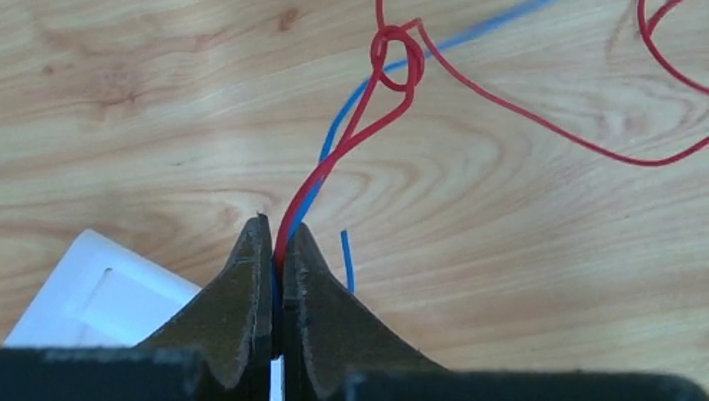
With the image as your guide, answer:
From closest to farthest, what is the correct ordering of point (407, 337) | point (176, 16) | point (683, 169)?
point (176, 16) → point (683, 169) → point (407, 337)

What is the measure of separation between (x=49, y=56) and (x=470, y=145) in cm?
15.8

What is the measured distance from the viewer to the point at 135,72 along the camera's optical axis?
0.716 feet

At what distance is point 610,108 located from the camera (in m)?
0.224

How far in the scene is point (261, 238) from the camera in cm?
12.5

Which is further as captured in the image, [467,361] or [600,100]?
[467,361]

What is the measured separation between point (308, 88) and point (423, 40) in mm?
43

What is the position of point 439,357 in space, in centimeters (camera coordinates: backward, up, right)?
(-25.9, -6.3, 3.3)

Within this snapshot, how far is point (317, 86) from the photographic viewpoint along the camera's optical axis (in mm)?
221

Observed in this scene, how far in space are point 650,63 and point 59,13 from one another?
0.208 meters

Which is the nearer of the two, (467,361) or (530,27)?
(530,27)

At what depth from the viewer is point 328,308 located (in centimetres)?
9.3

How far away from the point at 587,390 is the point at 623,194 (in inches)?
8.52

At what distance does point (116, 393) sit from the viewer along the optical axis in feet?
0.106

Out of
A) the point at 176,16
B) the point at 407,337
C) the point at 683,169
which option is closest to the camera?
the point at 176,16

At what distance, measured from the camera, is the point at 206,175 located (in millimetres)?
232

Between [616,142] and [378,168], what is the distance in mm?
84

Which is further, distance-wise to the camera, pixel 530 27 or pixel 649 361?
pixel 649 361

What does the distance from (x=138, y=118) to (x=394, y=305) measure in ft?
0.404

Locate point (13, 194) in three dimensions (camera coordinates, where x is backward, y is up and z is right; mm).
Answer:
(-235, 2, -137)

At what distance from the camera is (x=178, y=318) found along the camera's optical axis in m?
0.088

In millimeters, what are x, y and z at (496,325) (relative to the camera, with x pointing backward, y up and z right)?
(-254, -49, 55)

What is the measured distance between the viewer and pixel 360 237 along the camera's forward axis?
0.241 metres
